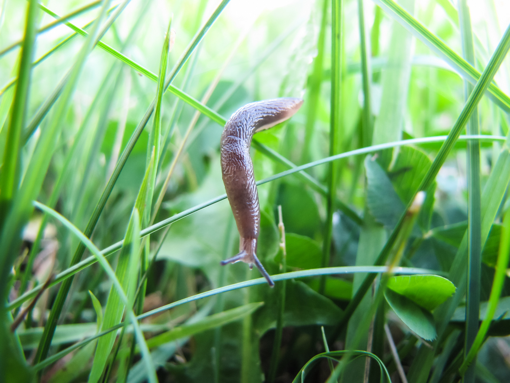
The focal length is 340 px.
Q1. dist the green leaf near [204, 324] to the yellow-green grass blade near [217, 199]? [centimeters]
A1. Just about 2.0 centimeters.

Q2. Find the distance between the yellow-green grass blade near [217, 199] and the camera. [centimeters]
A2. 6.0 centimeters.

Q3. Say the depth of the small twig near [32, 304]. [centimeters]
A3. The camera is 5.2 centimeters from the small twig near [32, 304].

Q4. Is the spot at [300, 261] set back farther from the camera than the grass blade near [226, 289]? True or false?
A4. true

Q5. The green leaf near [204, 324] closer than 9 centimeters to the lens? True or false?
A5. true

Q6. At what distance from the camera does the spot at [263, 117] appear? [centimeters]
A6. Looks like 7.4 centimeters.

